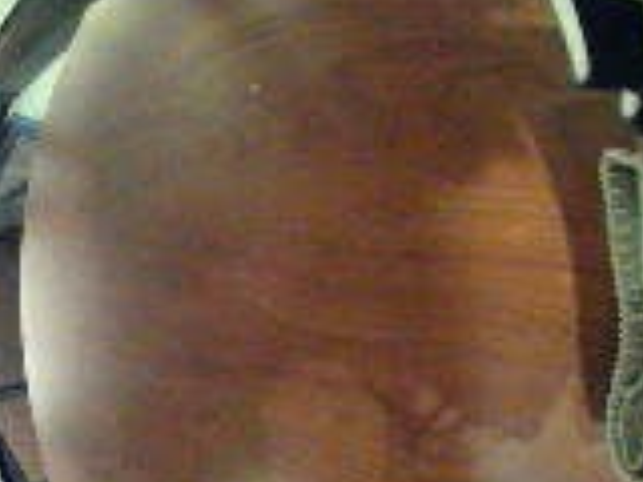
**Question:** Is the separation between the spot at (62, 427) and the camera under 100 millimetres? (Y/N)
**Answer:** N.

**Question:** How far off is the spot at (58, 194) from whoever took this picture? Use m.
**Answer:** 0.21 metres.

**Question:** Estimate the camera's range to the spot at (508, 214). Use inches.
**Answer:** 5 inches.

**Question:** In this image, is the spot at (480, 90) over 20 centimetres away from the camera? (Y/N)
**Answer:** N.

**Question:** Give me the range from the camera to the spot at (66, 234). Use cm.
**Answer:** 20 centimetres.

